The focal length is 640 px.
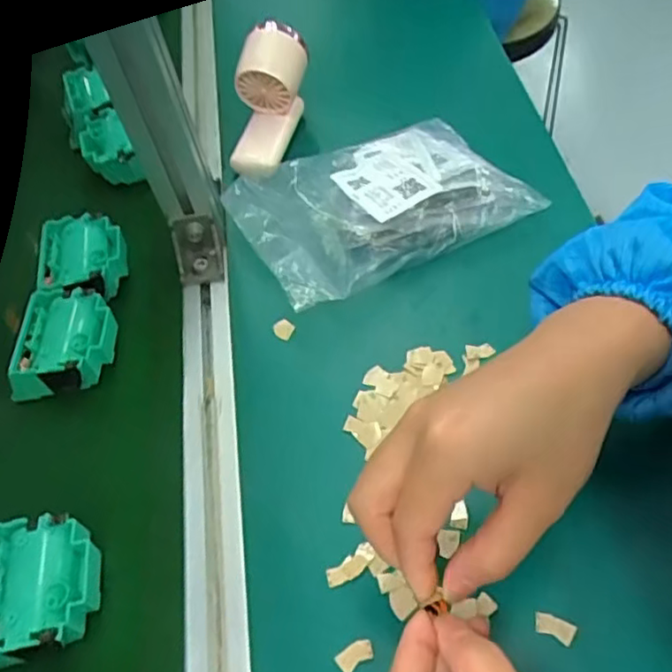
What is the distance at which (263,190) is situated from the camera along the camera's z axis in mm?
519

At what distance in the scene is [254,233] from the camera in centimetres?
50.8

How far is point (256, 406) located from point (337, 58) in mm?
669

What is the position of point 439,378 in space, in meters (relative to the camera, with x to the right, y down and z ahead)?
(0.071, 0.030, 0.446)

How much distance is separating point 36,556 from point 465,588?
25.1 cm

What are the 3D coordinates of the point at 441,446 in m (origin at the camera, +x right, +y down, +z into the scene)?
(0.042, 0.045, 0.258)

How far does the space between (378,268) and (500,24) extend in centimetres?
75.4

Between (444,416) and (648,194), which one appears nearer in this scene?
(444,416)

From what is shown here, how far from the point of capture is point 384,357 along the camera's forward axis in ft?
1.60

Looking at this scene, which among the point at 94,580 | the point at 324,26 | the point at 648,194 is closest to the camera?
the point at 648,194

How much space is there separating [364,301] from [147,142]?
7.58 inches

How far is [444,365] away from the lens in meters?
0.45

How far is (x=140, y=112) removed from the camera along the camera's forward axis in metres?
0.43

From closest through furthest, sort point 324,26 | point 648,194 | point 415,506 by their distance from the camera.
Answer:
point 415,506 < point 648,194 < point 324,26

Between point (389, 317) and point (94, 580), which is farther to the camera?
point (389, 317)

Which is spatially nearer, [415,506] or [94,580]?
[415,506]

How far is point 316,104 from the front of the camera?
1.06 m

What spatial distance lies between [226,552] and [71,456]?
0.15 metres

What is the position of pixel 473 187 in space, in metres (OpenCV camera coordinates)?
(0.108, -0.117, 0.507)

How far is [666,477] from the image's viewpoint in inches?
15.91

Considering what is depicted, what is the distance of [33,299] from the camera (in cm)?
48.8

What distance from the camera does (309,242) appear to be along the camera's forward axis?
0.49m

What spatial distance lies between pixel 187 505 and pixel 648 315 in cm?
29.4
